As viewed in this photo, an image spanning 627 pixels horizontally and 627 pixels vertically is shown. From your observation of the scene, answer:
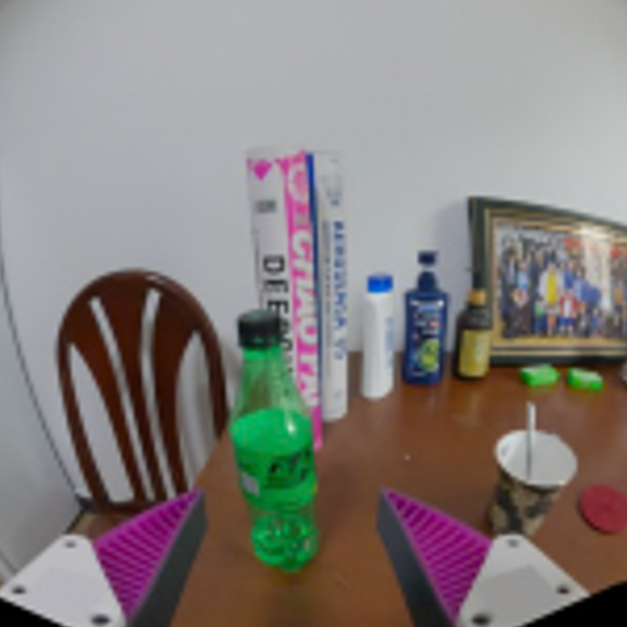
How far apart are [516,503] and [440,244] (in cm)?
58.4

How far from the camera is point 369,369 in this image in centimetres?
60.8

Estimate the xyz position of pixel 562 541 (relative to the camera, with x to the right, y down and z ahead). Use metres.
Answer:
(0.282, 0.235, 0.267)

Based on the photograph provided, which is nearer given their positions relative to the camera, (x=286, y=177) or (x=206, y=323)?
(x=286, y=177)

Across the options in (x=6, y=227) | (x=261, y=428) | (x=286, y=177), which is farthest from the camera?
(x=6, y=227)

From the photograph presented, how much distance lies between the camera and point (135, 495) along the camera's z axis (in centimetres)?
77.2

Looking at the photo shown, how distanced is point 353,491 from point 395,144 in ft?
2.172

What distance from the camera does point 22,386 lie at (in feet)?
3.129

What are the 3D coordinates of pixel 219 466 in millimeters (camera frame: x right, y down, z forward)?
(-127, 204, 452)

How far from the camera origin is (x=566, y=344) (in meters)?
0.694

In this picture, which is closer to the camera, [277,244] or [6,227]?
[277,244]

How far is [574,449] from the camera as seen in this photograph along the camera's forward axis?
1.368 feet

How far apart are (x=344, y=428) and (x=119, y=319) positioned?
0.525 meters

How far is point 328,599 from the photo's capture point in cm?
25.2

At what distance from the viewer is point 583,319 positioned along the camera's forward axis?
68.4cm

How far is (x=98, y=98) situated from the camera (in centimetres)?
70.0

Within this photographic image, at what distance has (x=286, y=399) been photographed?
251mm

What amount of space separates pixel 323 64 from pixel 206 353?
68.0 centimetres

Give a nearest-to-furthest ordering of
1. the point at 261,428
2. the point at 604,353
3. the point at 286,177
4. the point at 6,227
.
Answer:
the point at 261,428
the point at 286,177
the point at 604,353
the point at 6,227

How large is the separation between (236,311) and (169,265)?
19.8 cm

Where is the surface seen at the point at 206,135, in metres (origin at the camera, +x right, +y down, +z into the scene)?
(-0.230, -0.406, 0.728)

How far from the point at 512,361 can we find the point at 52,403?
4.460 ft
